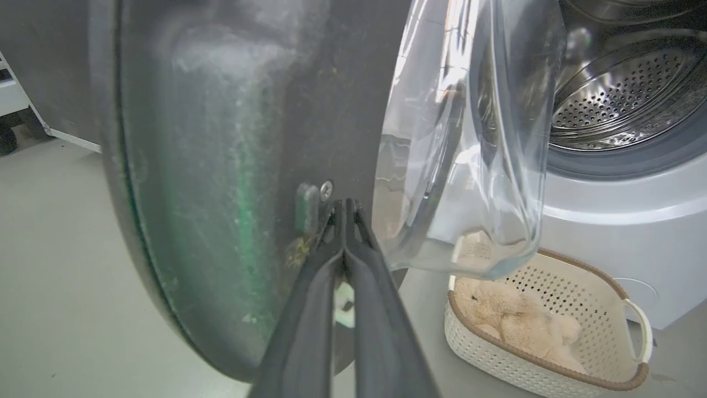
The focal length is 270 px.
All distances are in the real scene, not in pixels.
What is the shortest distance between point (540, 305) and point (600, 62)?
59.2 centimetres

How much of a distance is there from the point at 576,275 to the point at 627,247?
0.10 m

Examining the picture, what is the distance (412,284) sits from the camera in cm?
65.4

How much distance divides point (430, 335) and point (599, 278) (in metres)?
0.34

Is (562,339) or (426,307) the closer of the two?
(562,339)

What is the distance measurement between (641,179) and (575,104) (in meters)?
0.36

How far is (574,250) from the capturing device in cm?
51.0

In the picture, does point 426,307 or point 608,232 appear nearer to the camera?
point 608,232

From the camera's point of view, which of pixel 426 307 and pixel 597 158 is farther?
pixel 426 307

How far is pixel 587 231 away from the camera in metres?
0.48

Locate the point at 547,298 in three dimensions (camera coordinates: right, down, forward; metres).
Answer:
(0.420, 0.227, 0.564)

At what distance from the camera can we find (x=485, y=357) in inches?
17.61

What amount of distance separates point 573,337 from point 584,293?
0.287 ft

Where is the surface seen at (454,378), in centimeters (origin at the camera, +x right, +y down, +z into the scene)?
(19.4, 35.0, 49.7)

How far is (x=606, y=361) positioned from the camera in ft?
1.40

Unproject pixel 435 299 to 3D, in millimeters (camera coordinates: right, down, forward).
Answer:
(194, 248, 620)

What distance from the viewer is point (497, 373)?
46.2 centimetres

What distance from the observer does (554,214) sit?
49.6 centimetres

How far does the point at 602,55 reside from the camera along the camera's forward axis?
0.60m

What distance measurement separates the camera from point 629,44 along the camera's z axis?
561 mm

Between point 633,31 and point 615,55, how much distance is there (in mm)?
57
